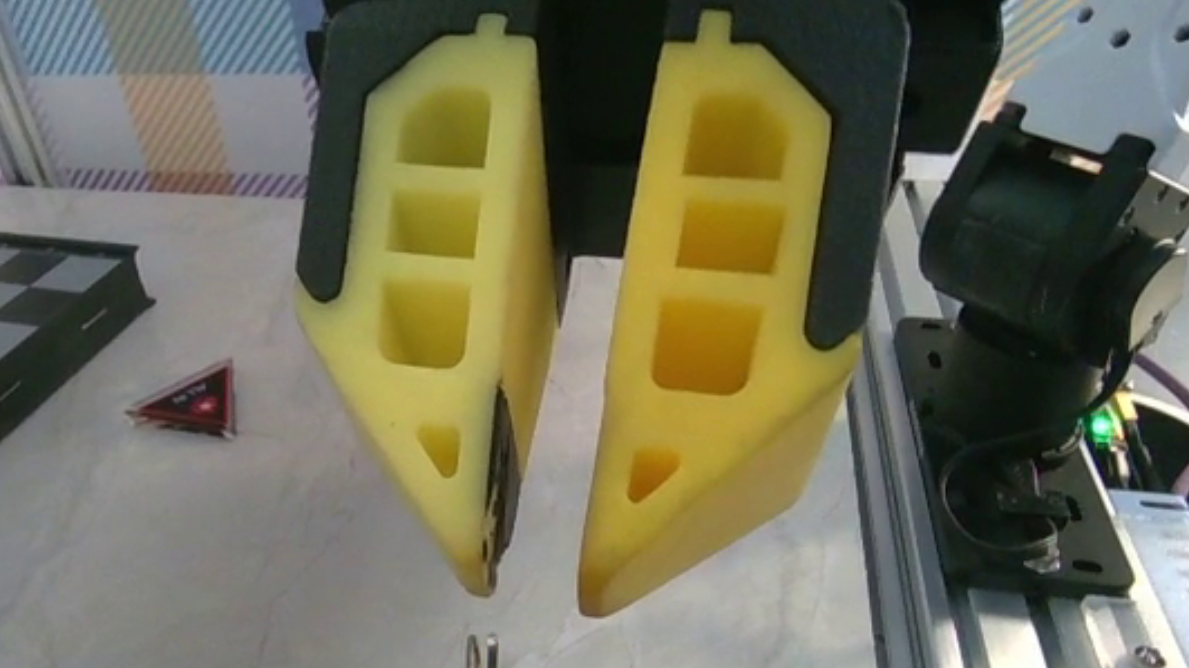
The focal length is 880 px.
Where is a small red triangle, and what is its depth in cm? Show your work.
Position in the image: (197, 407)
Opposite edges: (134, 404), (232, 398)
Apparent size = √((232 - 134)² + (404 - 398)²) = 98 px
Physical size ≈ 5.5 cm
Distance from the camera = focal length × physical size / apparent size = 880 × 5.5 / 98 = 49.4 cm
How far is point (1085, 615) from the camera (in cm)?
34.6
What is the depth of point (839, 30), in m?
0.096
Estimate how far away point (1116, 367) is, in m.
0.345
